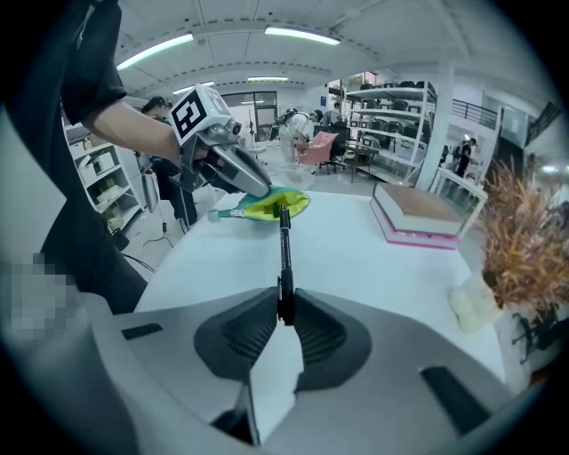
Tell me the distance from the camera to pixel [230, 140].
18.5cm
Measure the straight-line distance from pixel [376, 296] to pixel [230, 140].
33.4cm
What's the as-the-crow-flies distance from pixel [368, 153] to pixel [396, 198]?
255.0cm
